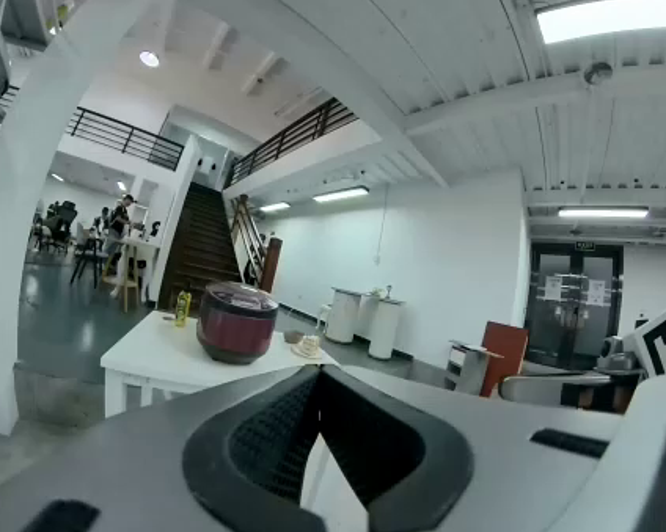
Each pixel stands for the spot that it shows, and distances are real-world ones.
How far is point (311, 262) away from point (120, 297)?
331.5cm

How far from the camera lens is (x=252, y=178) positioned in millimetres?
4748

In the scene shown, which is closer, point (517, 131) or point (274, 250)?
point (517, 131)

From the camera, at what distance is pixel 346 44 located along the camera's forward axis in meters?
1.44

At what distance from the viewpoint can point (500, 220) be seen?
2.52 m

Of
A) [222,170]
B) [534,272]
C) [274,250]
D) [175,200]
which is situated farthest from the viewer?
[222,170]

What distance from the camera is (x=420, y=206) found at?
130.27 inches

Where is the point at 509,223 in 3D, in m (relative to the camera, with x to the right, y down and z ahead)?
(2.087, -0.468, 2.443)

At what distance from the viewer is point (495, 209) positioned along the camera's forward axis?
2.57 m

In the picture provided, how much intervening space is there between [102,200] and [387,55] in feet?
25.98

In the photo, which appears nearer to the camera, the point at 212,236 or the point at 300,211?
the point at 212,236

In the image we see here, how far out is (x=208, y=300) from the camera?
66.2cm

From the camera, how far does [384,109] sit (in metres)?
1.89

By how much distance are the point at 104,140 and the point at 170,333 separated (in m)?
7.15

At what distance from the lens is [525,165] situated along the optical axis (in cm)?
233.6

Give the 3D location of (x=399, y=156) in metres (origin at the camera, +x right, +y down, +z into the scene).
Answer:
(0.910, -1.457, 2.935)

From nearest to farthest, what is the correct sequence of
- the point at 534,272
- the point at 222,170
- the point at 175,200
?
1. the point at 175,200
2. the point at 534,272
3. the point at 222,170

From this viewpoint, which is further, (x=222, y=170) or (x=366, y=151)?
(x=222, y=170)

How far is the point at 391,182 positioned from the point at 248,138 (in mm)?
5794

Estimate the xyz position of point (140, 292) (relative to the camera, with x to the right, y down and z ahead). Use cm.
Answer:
(-249.8, 38.8, 254.8)

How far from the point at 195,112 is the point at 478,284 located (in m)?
8.22

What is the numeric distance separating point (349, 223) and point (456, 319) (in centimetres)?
238.5

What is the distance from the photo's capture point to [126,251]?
6.775ft
